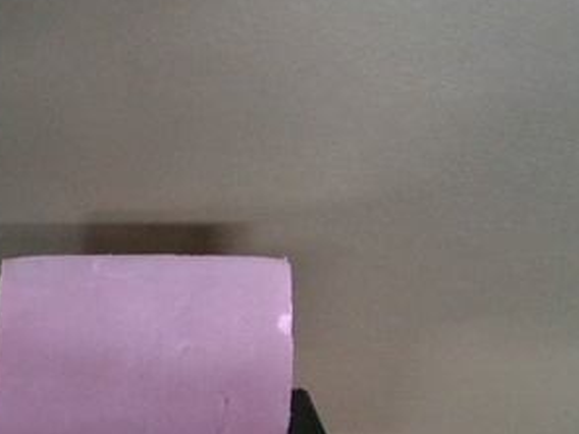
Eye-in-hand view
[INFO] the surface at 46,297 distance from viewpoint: 5.5 inches
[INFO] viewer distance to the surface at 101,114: 6.9 inches
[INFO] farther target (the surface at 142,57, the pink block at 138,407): the surface at 142,57
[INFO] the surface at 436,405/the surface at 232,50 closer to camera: the surface at 232,50
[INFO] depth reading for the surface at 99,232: 7.5 inches
